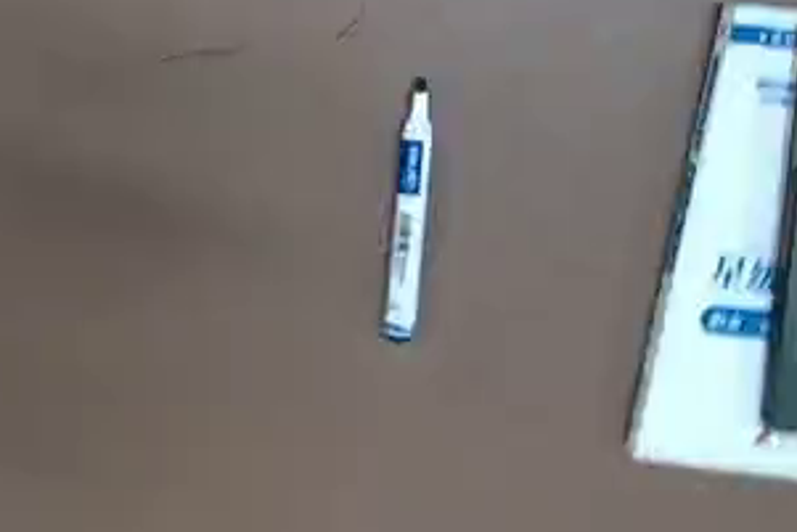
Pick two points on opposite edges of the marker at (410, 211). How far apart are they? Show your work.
Real size ≈ 13.5 cm
Edge pixels: (397, 342), (424, 81)
Apparent size = √((424 - 397)² + (342 - 81)²) = 262 px
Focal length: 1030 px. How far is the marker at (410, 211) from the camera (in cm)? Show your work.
Distance = focal length × real size / apparent size = 1030 × 13.5 / 262 = 53.1 cm
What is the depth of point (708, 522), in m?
0.56
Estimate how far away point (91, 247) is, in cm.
54.4
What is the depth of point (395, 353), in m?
0.55
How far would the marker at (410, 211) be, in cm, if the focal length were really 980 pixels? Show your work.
Distance = focal length × real size / apparent size = 980 × 13.5 / 262 = 50.5 cm
